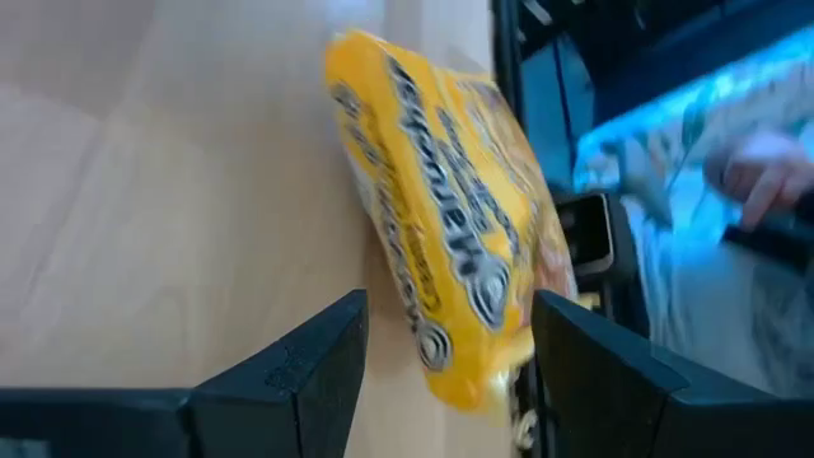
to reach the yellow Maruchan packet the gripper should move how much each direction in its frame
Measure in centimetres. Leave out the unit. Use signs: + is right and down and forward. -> (+0, -2, +4)
